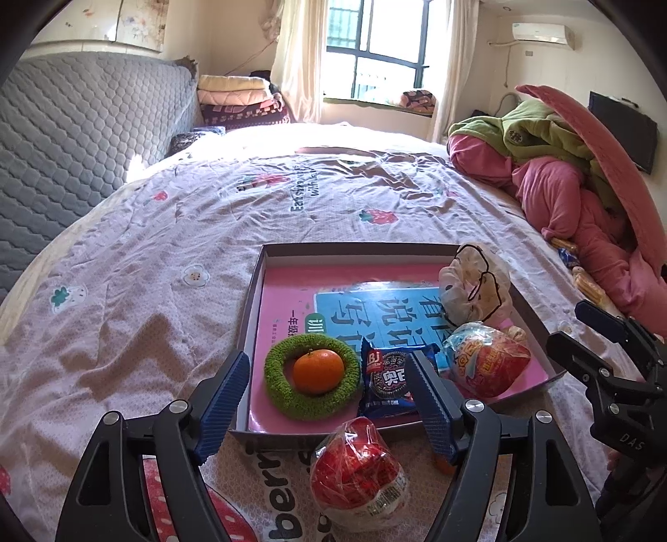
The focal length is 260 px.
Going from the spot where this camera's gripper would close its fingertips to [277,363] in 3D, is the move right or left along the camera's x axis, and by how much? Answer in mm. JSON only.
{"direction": "left", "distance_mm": 40}

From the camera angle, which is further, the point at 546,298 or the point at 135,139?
the point at 135,139

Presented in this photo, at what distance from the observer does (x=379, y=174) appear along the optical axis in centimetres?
62.7

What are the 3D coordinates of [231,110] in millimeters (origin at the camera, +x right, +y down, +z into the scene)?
(-673, -1212, 1380)

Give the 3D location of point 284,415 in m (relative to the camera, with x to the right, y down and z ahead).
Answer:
(-0.033, 0.096, 0.172)

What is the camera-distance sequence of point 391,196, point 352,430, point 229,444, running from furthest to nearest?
point 391,196
point 229,444
point 352,430

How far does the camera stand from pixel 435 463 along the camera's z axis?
0.474ft

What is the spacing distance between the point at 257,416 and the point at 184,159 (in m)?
0.813

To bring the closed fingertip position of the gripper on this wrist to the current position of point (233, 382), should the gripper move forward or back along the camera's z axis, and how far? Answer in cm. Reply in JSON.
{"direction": "back", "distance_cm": 3.4}

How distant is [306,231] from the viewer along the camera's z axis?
0.394 m

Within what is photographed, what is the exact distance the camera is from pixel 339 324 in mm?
252

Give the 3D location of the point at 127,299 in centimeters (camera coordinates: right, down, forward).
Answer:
(-23.8, 1.6, 23.5)

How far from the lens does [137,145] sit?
26.53 inches

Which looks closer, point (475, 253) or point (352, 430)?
point (352, 430)

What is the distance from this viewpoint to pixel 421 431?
155 mm

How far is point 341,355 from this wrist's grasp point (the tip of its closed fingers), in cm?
7.5

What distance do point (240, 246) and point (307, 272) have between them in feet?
0.361

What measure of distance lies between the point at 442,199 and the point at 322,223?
1.064 ft

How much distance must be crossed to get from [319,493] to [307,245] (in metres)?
0.268

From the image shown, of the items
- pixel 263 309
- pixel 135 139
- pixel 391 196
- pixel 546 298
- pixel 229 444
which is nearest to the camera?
pixel 229 444

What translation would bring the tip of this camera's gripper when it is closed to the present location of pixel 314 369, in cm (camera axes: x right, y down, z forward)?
(-1.0, 2.5, 4.7)

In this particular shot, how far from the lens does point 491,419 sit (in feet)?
0.208

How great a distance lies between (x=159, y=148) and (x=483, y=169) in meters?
1.332

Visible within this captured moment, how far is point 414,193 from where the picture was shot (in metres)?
0.559

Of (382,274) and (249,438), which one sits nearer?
(249,438)

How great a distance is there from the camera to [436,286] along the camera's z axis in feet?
1.000

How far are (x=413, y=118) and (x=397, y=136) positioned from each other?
5.434 feet
